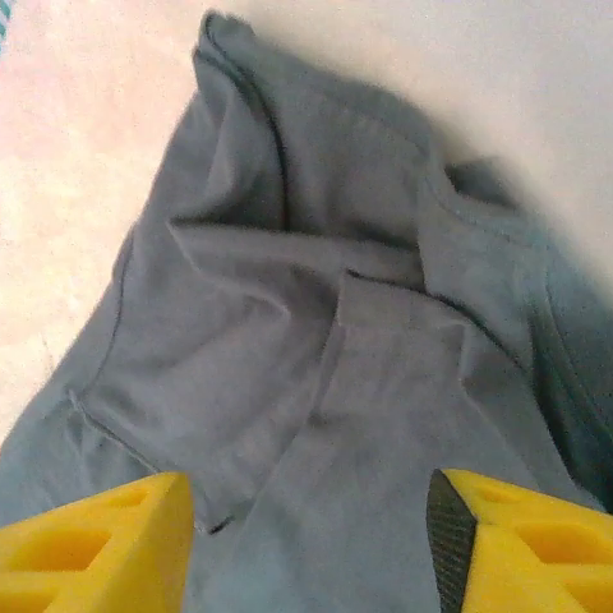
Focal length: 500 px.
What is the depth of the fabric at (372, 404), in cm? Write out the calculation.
Physical span ~ 21.8 cm
Edges: (112, 280), (575, 501)
Span in the image = sqrt((575 - 112)**2 + (501 - 280)**2) = 513 px
Depth = focal length * physical span / span in the image = 500 * 21.8 / 513 = 21.2 cm
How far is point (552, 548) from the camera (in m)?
0.073
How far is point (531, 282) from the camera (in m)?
0.153
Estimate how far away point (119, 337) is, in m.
0.265
